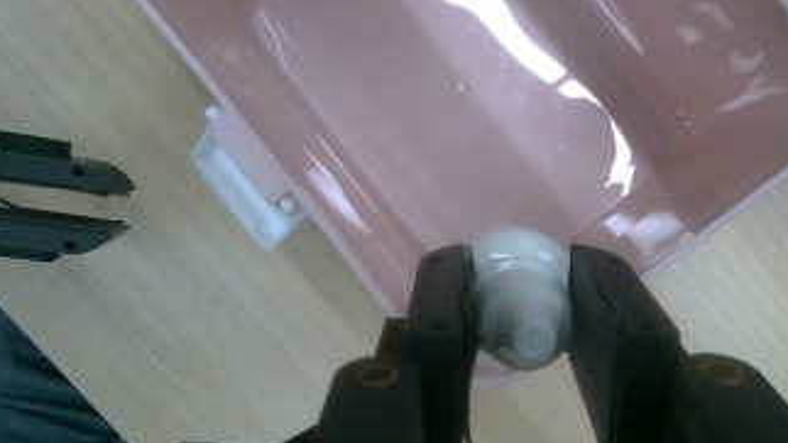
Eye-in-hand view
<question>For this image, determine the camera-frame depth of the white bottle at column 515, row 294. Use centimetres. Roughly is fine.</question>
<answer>About 9 centimetres.</answer>
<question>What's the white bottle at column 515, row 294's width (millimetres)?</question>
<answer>16 millimetres wide.</answer>
